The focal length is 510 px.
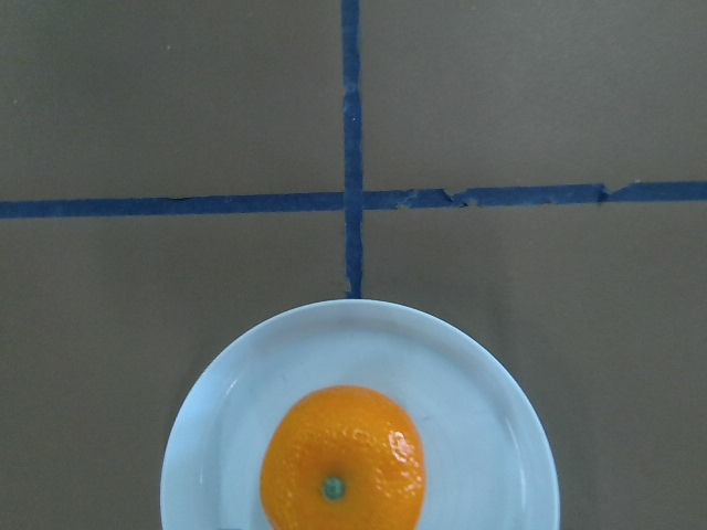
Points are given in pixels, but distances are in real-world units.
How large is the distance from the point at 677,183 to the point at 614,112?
4.7cm

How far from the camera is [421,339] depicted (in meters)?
0.250

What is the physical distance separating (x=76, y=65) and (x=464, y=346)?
26.4 cm

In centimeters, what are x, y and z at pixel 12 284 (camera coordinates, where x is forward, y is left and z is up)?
(28.3, 19.0, -1.2)

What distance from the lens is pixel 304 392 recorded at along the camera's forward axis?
10.21 inches

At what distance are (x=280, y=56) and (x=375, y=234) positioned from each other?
11.1cm

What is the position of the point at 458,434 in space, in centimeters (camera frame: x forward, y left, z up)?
(25.1, -5.1, -8.4)

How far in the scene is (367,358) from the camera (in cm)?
25.6

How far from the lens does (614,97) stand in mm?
259

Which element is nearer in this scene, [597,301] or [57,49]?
[597,301]

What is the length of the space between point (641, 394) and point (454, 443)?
3.69 inches

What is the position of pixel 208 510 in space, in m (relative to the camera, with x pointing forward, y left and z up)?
(0.255, 0.073, -0.124)

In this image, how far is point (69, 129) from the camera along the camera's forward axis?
28.8cm

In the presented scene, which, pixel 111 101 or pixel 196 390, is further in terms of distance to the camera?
pixel 111 101

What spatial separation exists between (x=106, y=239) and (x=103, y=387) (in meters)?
0.080

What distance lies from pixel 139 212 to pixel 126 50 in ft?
0.308

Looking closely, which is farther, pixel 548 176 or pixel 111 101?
pixel 111 101

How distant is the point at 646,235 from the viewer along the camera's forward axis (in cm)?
25.3

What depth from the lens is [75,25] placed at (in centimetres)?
29.2

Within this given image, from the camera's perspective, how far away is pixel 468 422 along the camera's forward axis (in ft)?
0.822

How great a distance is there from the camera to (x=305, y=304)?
0.267 meters
